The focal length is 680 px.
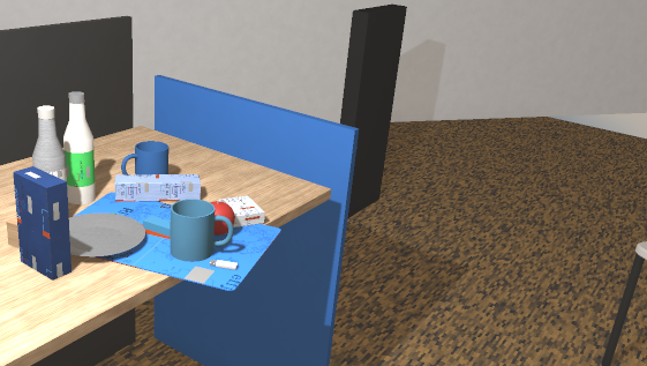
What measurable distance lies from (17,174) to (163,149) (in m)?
0.473

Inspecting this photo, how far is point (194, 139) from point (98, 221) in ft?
2.043

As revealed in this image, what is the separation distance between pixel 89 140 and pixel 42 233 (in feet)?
1.027

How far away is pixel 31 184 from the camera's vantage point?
1.062 m

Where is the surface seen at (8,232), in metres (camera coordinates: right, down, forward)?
(-0.572, 0.090, 1.187)

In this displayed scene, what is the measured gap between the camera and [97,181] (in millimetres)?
1499

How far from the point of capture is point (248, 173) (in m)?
1.634

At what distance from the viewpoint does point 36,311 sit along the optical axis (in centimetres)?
102.1

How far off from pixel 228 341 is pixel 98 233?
87.6 cm

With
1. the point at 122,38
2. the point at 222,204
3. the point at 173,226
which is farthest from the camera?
the point at 122,38

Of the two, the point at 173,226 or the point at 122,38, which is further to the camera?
the point at 122,38

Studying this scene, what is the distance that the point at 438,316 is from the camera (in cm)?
255.2

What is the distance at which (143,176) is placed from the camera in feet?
4.732

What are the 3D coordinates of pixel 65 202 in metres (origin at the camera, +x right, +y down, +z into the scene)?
(-0.424, 0.032, 1.080)

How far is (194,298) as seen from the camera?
2.068 m

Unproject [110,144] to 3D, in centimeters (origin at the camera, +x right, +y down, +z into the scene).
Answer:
(-55.6, -9.9, 172.4)

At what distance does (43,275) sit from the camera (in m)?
1.117

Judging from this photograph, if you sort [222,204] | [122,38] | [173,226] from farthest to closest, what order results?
1. [122,38]
2. [222,204]
3. [173,226]

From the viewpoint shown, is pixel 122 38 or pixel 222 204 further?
pixel 122 38

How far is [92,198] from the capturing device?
4.590ft

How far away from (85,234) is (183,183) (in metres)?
0.255

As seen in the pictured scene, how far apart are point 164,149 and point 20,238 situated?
46.0 cm
